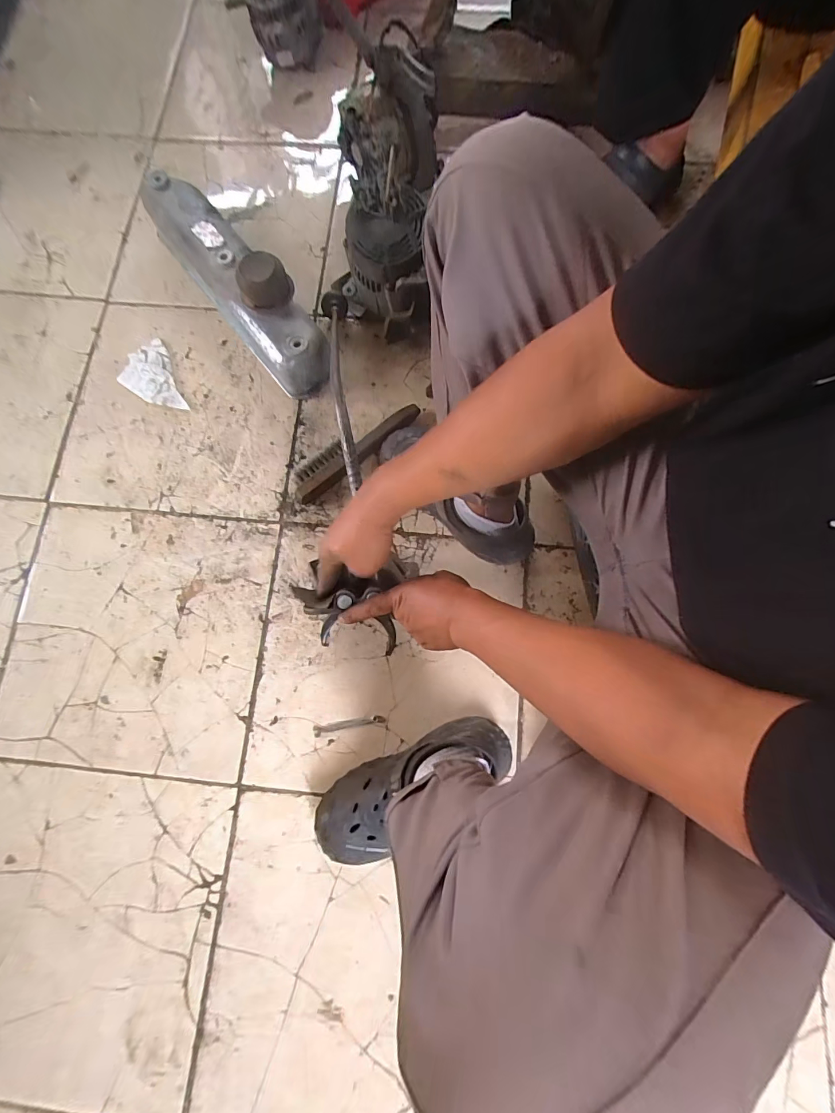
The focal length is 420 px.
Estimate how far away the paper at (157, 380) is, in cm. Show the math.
Opposite edges: (153, 339), (180, 411)
Physical size parallel to the image plane ≈ 13.7 cm
Size in the image = √((180 - 153)² + (411 - 339)²) = 77 px
Depth = focal length × physical size / size in the image = 420 × 13.7 / 77 = 74.7 cm
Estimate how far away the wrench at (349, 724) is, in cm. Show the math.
Opposite edges: (313, 732), (385, 719)
Physical size parallel to the image plane ≈ 11.0 cm
Size in the image = √((385 - 313)² + (732 - 719)²) = 73 px
Depth = focal length × physical size / size in the image = 420 × 11.0 / 73 = 63.3 cm
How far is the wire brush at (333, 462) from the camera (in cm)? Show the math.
Opposite edges: (293, 498), (416, 405)
Physical size parallel to the image plane ≈ 25.5 cm
Size in the image = √((416 - 293)² + (498 - 405)²) = 154 px
Depth = focal length × physical size / size in the image = 420 × 25.5 / 154 = 69.5 cm
